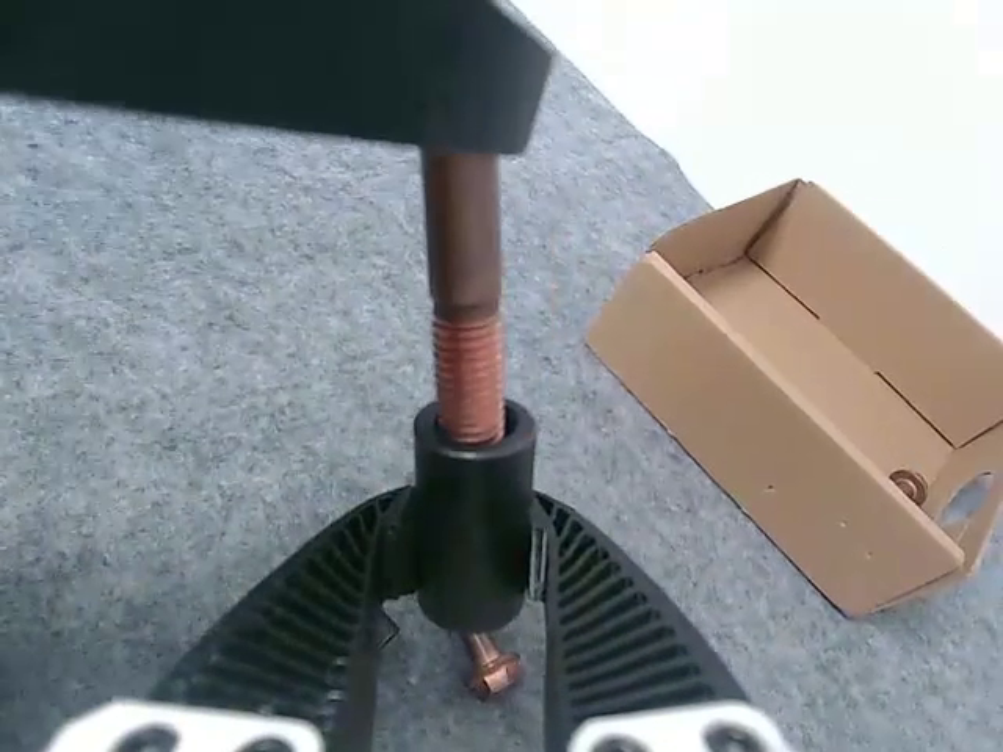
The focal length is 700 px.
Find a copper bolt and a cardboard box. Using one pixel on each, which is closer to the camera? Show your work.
Copper bolt: at (496, 672), depth: about 24.0 cm
Cardboard box: at (831, 387), depth: about 43.9 cm
Comparison: 24.0 < 43.9
Closer: copper bolt
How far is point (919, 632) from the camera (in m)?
0.345
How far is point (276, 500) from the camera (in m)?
0.265
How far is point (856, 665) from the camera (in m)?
0.319
